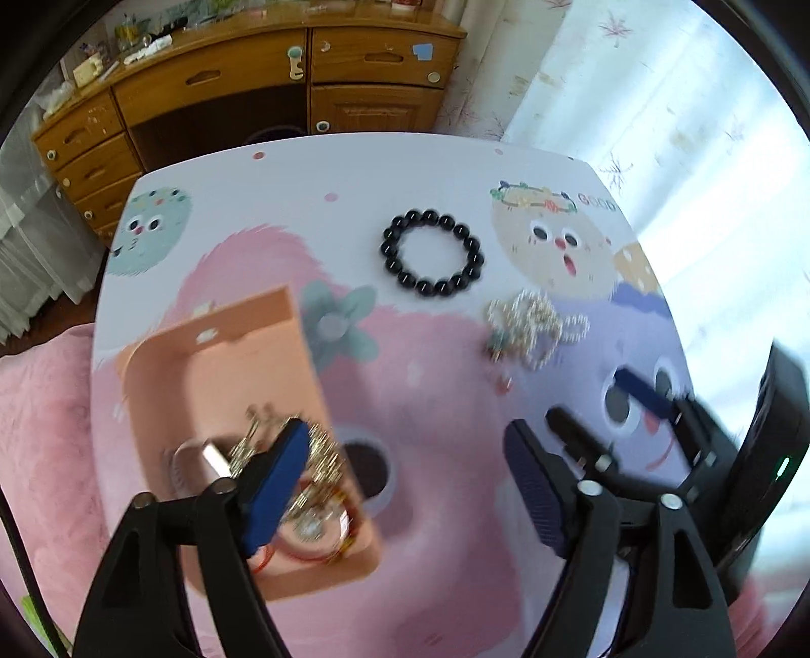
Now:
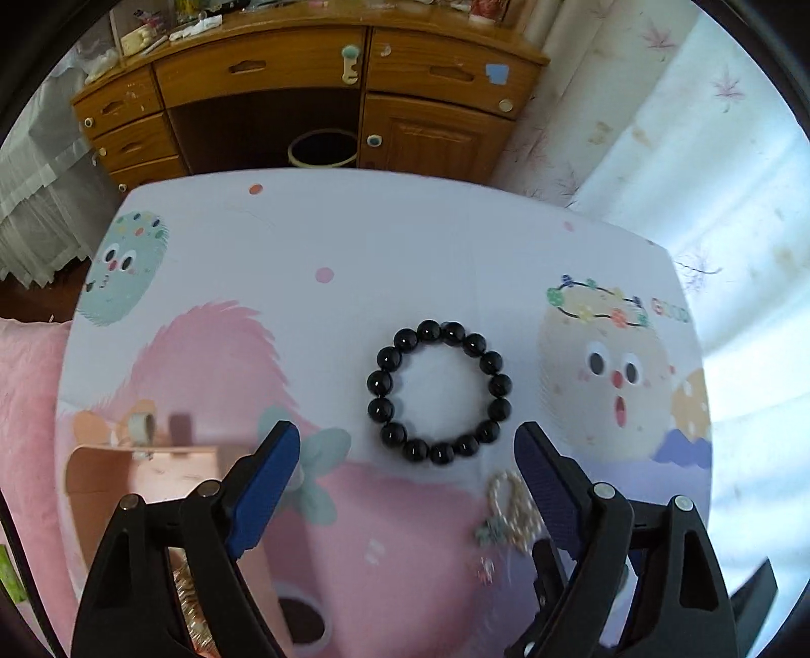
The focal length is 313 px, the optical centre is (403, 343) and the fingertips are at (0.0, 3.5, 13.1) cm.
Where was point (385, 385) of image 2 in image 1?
[393, 249]
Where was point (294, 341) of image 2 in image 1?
[320, 238]
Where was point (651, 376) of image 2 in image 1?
[590, 243]
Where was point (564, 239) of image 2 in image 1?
[496, 159]
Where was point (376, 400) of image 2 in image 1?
[388, 260]
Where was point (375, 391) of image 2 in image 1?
[387, 254]
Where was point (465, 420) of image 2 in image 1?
[454, 267]
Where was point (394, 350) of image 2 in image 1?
[394, 227]
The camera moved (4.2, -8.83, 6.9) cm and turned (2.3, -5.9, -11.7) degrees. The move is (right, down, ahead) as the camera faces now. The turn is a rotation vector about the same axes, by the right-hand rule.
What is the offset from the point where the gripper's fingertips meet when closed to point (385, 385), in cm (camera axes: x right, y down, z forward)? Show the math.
In image 1: (393, 249)
Lens distortion: small
Corrected for the turn = (393, 249) rotated by (-2.3, 5.9, 11.7) degrees = (443, 265)
Parallax in y = 265 − 385 = -120 px
Pixels from centre = 265 − 343 = -78 px
Depth = (focal length × move down − pixels from centre × move ahead) ÷ parallax = (313 × (-8.83) − (-78) × 6.9) ÷ (-120) = (-2763.79 − (-538.2)) ÷ (-120) = -2225.59 ÷ (-120) = 18.5 cm
Right of the camera = (x − centre x) × depth ÷ focal length = (385 − 403) × 18.5 ÷ 313 = -1.1 cm
Down from the camera = (y − centre y) × depth ÷ focal length = (385 − 343) × 18.5 ÷ 313 = 2.5 cm
Offset = (right, down, depth) − fingertips = (-1.1, 2.5, 18.5) − (0.0, 3.5, 13.1) = (-1.1, -1.0, 5.4) cm
Between the fingers? no
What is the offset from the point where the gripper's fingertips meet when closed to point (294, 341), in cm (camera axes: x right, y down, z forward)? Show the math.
In image 1: (320, 238)
Lens distortion: too large to triangulate
Depth by eye ≈ 18.9 cm
Right of the camera ≈ -6.9 cm
Down from the camera ≈ -0.1 cm
Offset = (right, down, depth) − fingertips = (-6.9, -0.1, 18.9) − (0.0, 3.5, 13.1) = (-6.9, -3.6, 5.8) cm
Between the fingers? no
